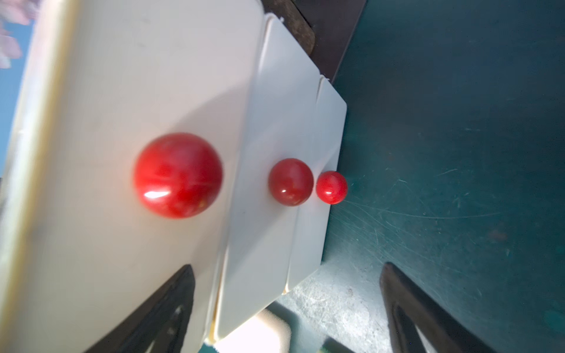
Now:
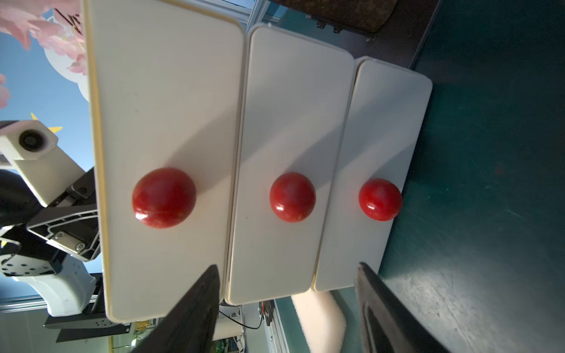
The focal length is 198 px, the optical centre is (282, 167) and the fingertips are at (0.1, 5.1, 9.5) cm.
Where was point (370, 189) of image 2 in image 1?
[325, 178]
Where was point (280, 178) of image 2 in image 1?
[280, 163]
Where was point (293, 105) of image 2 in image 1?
[287, 98]
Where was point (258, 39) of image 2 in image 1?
[273, 30]
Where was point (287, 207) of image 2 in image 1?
[292, 189]
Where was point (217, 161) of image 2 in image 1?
[228, 137]
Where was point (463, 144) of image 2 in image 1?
[369, 145]
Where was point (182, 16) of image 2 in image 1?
out of view
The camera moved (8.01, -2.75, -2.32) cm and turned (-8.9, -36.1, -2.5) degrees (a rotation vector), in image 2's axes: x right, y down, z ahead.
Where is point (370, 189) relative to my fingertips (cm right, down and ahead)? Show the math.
In image 1: (325, 178)
Lens distortion: small
With the camera's turn undone = (325, 178) rotated by (8.9, 36.1, 2.5) degrees = (505, 150)
Parallax in x = 505 - 370 = 135 px
Pixels from centre = 505 - 282 = 223 px
Depth = (focal length * move right - pixels from centre * move ahead) / parallax = (198 * 8.01 - 223 * (-2.32)) / 135 = (1585.98 - (-517.36)) / 135 = 2103.34 / 135 = 15.6 cm
Right of the camera = (x - centre x) * depth / focal length = (370 - 282) * 15.6 / 198 = 6.9 cm
Down from the camera = (y - centre y) * depth / focal length = (189 - 167) * 15.6 / 198 = 1.7 cm
Offset = (right, down, depth) - fingertips = (6.9, 1.7, 15.6) - (0.1, 5.1, 9.5) = (6.8, -3.4, 6.1) cm
Is that point where the fingertips would close? no
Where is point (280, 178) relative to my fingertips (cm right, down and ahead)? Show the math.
In image 1: (280, 163)
Lens distortion: small
With the camera's turn undone = (280, 163) rotated by (8.9, 36.1, 2.5) degrees = (426, 129)
Parallax in x = 426 - 280 = 146 px
Pixels from centre = 426 - 282 = 144 px
Depth = (focal length * move right - pixels from centre * move ahead) / parallax = (198 * 8.01 - 144 * (-2.32)) / 146 = (1585.98 - (-334.08)) / 146 = 1920.06 / 146 = 13.2 cm
Right of the camera = (x - centre x) * depth / focal length = (280 - 282) * 13.2 / 198 = -0.1 cm
Down from the camera = (y - centre y) * depth / focal length = (178 - 167) * 13.2 / 198 = 0.7 cm
Offset = (right, down, depth) - fingertips = (-0.1, 0.7, 13.2) - (0.1, 5.1, 9.5) = (-0.2, -4.4, 3.7) cm
Is that point where the fingertips would close? no
